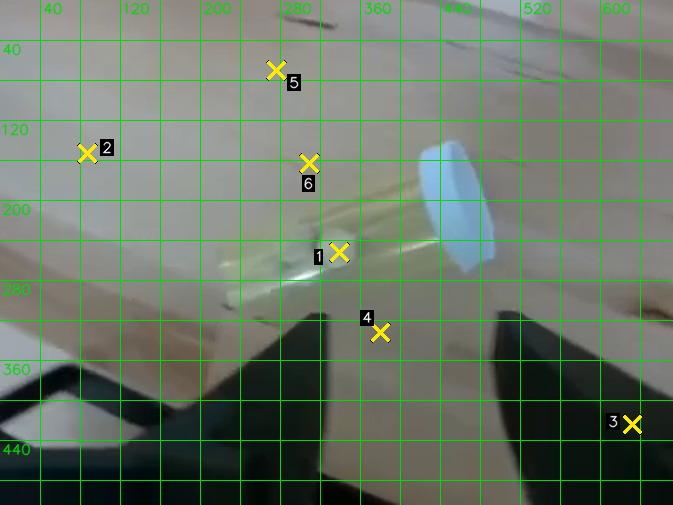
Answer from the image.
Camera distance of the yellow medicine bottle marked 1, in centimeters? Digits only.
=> 14.5
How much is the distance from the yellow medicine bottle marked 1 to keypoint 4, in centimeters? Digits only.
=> 2.4
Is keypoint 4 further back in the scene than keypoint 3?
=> yes
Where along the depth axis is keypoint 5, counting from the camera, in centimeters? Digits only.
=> 14.0
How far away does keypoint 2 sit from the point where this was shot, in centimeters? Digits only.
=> 16.5
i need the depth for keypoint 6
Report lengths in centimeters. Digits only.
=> 14.3
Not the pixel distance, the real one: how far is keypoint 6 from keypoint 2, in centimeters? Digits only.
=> 6.9
